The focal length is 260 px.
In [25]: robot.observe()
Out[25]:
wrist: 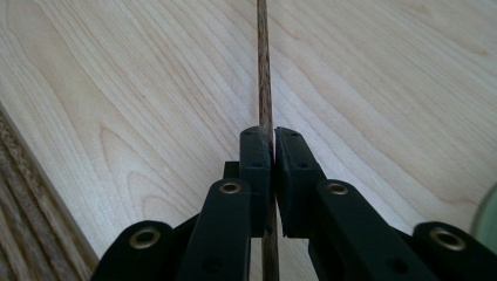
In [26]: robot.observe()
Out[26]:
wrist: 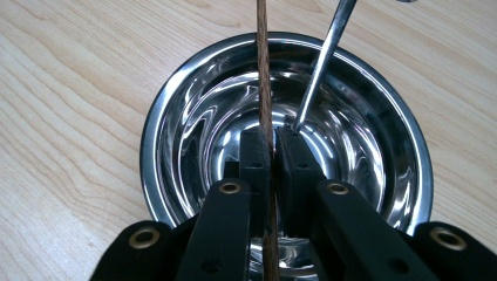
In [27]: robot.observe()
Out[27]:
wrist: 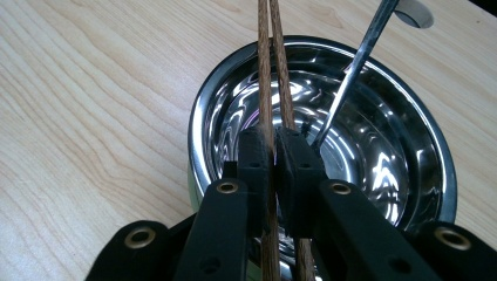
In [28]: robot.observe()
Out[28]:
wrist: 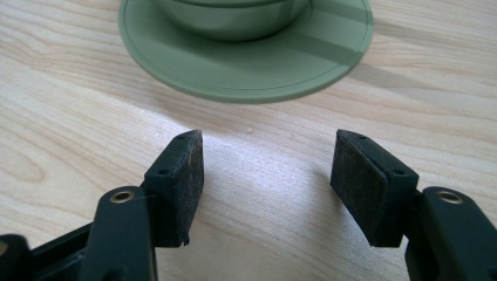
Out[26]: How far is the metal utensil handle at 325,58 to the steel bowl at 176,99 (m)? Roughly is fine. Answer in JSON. {"result_m": 0.08}
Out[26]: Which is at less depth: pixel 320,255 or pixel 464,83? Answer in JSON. {"result": "pixel 320,255"}
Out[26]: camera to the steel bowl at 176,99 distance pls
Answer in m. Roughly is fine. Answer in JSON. {"result_m": 0.12}
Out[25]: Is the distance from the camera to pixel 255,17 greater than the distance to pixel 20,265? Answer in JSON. {"result": true}
